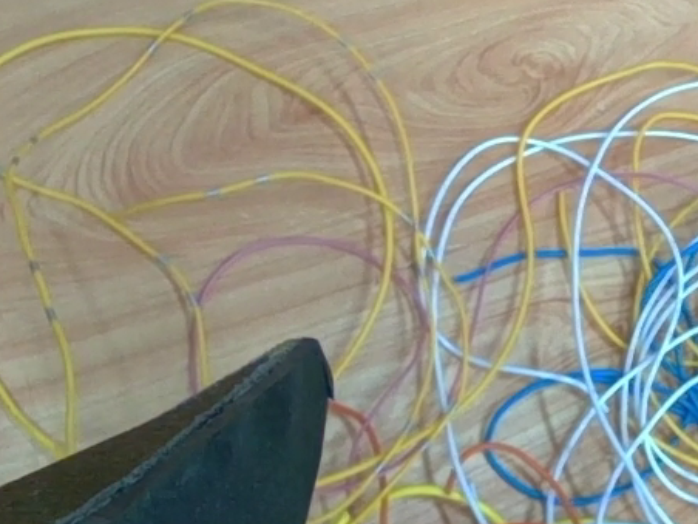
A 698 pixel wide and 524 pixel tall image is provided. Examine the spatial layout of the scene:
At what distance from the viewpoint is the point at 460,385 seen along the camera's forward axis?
11.78 inches

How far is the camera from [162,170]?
30.2cm

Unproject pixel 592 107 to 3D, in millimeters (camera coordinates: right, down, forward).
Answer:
(83, -53, 335)

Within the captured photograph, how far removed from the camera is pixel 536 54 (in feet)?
1.101

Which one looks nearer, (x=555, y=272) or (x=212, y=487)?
(x=212, y=487)

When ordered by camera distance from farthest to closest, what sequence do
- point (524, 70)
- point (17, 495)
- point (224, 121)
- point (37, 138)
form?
point (524, 70) > point (224, 121) > point (37, 138) > point (17, 495)

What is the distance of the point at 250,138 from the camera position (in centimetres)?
30.9

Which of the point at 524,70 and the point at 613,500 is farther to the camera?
the point at 524,70

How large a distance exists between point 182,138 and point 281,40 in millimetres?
43

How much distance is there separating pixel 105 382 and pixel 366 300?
0.073m

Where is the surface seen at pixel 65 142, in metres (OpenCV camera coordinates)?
(-0.075, -0.033, 0.299)

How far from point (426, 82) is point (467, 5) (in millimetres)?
33

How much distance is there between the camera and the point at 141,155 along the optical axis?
0.990ft

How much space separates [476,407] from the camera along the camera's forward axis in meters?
0.300

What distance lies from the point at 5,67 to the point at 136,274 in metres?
0.067

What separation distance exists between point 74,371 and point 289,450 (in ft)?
0.537

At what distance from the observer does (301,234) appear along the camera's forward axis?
305 millimetres

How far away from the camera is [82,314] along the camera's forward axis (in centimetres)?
28.9

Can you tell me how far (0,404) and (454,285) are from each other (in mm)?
123

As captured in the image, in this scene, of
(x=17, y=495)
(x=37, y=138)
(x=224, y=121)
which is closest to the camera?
(x=17, y=495)

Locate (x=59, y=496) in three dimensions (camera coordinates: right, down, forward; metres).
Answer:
(-0.024, 0.020, 0.095)

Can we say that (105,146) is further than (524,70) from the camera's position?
No

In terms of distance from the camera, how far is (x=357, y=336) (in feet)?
0.985
